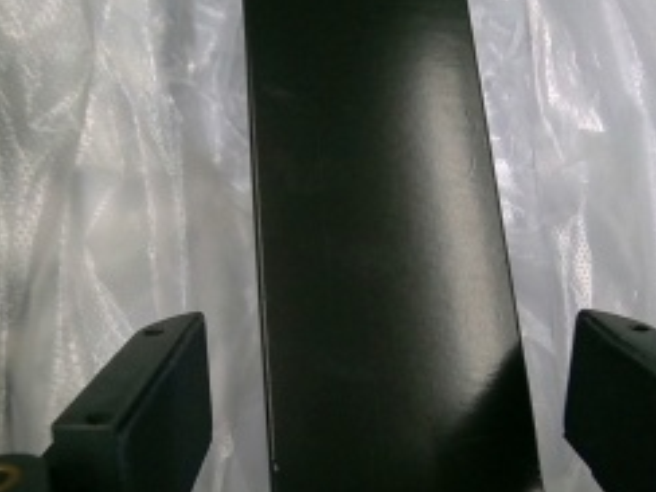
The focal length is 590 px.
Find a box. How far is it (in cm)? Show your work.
Pixel: (385, 189)
Endpoints: (261, 297), (511, 282)
Size in pixels = sqrt((511 - 261)^2 + (297 - 282)^2) = 250 px
Physical size ≈ 4.2 cm
Distance from the camera = focal length * physical size / size in pixels = 590 * 4.2 / 250 = 9.9 cm
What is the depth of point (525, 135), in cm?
17.5
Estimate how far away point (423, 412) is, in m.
0.090
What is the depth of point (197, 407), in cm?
9.2
